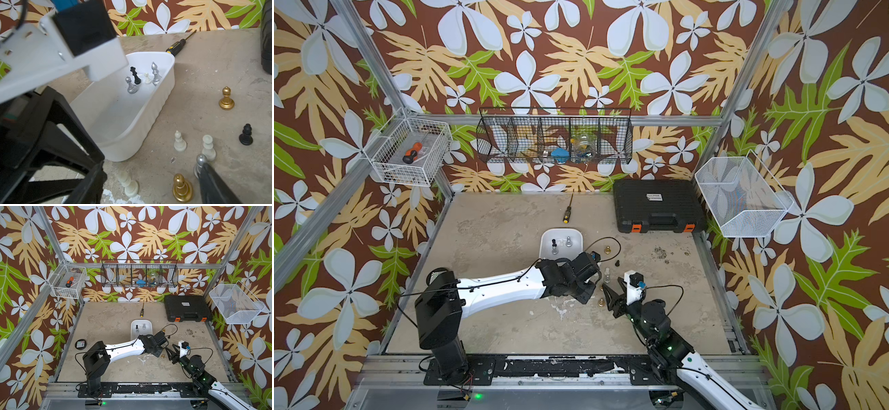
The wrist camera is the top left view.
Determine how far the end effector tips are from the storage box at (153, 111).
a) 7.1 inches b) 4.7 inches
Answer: a
